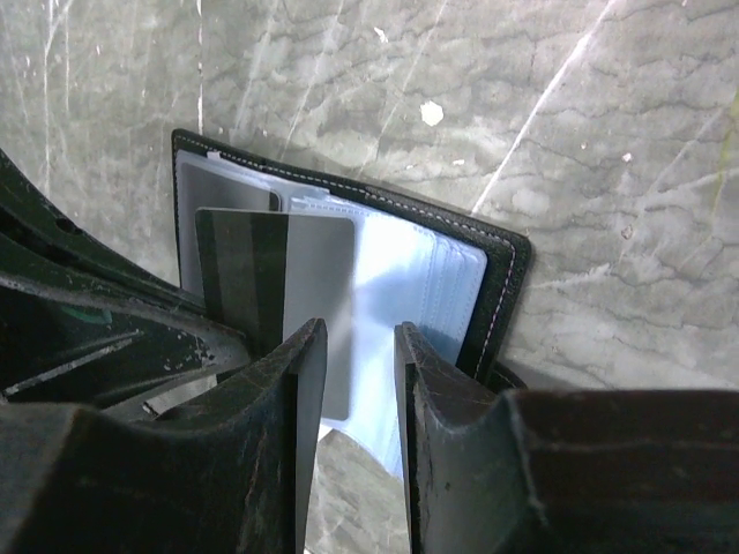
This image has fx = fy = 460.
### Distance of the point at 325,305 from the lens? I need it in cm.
Approx. 16.8 cm

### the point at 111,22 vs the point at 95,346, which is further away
The point at 111,22

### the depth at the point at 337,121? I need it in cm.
Approx. 15.7 cm

